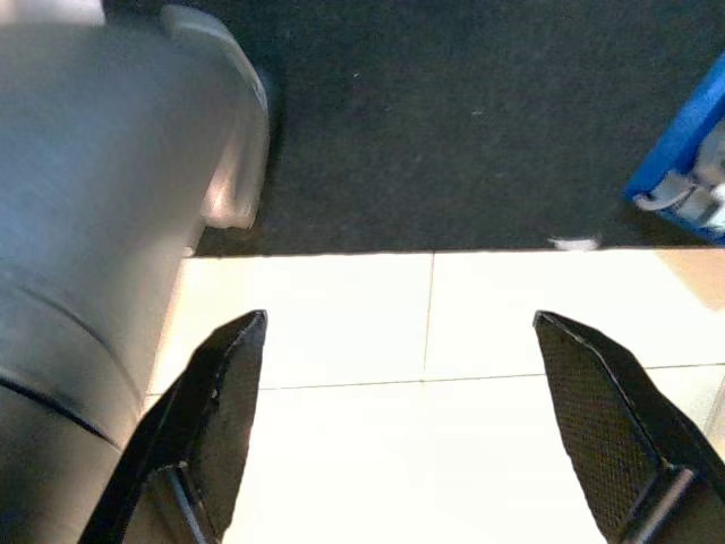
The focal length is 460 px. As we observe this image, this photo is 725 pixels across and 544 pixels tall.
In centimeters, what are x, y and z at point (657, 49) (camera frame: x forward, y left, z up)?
(59.5, -38.6, 28.3)

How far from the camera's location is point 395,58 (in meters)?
0.550

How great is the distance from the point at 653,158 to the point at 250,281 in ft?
1.950

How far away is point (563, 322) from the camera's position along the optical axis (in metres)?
0.102

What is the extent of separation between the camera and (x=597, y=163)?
25.45 inches

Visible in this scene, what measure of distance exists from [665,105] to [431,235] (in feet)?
1.205

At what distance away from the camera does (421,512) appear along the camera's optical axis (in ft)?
2.929

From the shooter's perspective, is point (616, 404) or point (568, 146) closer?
point (616, 404)

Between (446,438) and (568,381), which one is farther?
(446,438)

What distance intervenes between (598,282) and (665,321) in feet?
0.591

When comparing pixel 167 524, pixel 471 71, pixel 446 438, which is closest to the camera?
pixel 167 524

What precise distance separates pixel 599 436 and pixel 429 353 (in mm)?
678

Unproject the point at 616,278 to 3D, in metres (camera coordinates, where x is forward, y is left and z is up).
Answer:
(0.742, -0.415, -0.019)

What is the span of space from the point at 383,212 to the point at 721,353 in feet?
2.394

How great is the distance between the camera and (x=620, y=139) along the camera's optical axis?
25.10 inches

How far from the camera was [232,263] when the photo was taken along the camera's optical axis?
62.7cm

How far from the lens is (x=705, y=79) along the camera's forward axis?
614 millimetres

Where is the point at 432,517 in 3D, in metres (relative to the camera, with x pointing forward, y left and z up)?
(0.902, -0.139, -0.496)

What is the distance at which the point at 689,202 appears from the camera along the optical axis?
651mm

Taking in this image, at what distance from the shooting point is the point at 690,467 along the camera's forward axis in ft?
0.215

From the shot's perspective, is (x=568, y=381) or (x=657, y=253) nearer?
(x=568, y=381)

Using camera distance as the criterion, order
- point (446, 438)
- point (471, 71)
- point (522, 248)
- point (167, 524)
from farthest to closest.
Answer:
point (446, 438) → point (522, 248) → point (471, 71) → point (167, 524)

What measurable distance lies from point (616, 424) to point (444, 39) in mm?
562
